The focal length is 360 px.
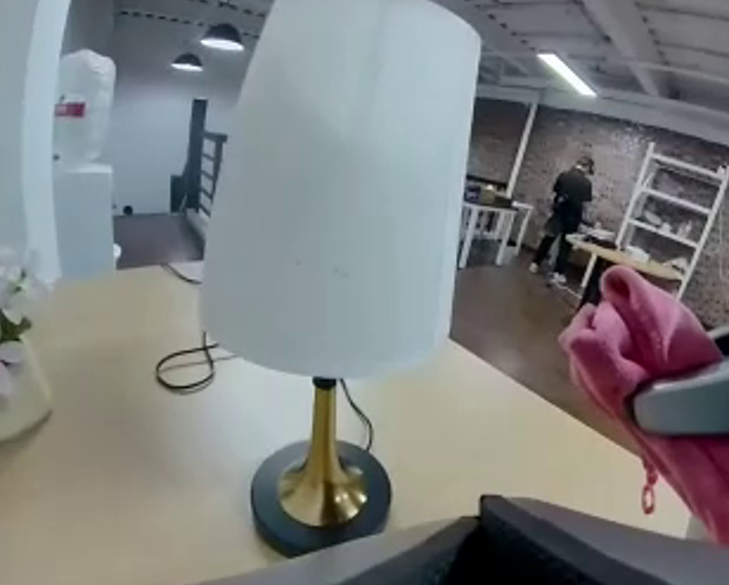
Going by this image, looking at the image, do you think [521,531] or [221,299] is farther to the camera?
[221,299]

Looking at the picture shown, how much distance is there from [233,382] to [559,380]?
2069mm

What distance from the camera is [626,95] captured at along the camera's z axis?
354.9cm

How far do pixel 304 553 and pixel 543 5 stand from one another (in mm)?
4472

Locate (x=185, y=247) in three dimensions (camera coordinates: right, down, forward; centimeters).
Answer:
(-167.6, -42.5, 338.2)

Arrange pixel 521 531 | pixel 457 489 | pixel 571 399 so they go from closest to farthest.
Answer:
pixel 521 531 < pixel 457 489 < pixel 571 399

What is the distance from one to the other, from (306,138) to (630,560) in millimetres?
171

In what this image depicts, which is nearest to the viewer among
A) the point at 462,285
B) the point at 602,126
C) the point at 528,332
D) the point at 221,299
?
the point at 221,299

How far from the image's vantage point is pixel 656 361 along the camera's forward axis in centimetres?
12.0

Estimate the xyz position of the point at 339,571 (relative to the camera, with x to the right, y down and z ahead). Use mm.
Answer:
(-9, 58, 65)

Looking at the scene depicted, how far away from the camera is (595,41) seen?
2.982m

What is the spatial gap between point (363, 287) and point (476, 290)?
3.292 metres

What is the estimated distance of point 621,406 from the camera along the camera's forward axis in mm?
128

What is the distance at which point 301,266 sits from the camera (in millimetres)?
159

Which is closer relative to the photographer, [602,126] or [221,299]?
[221,299]

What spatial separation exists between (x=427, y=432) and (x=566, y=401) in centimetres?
175.6

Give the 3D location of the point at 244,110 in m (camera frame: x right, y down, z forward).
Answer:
(-0.059, -0.084, 0.164)

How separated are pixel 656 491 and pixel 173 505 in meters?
0.556

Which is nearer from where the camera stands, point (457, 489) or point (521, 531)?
point (521, 531)

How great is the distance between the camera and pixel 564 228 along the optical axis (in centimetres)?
362.8

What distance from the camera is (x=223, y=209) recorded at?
177mm

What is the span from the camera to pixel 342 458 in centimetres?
34.9

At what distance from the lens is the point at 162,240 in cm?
352.1
